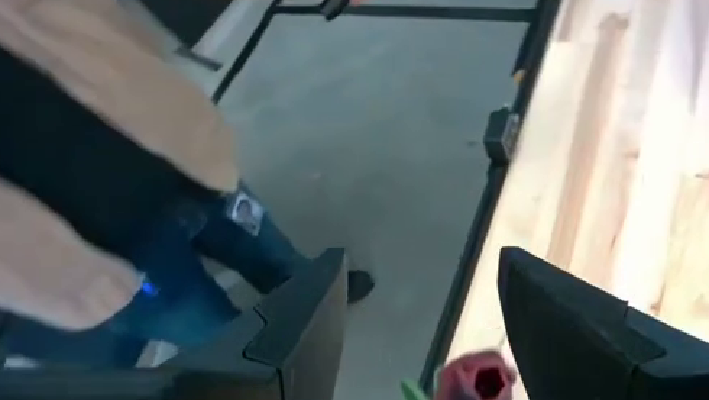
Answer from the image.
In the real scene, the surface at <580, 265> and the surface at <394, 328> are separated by 1.0 metres, point to point.
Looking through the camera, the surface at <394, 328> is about 1.4 metres away.
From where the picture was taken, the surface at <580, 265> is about 0.5 metres away.
